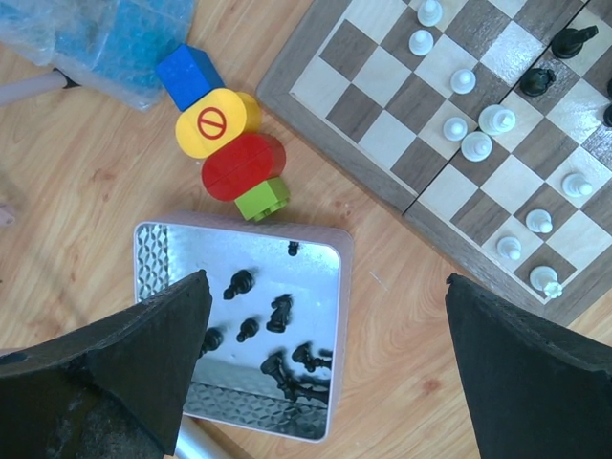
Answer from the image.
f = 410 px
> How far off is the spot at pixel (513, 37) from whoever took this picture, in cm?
25.7 cm
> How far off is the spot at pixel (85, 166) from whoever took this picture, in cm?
39.6 cm
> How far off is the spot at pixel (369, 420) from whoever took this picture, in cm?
37.5 cm
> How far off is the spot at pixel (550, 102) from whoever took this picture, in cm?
25.9 cm
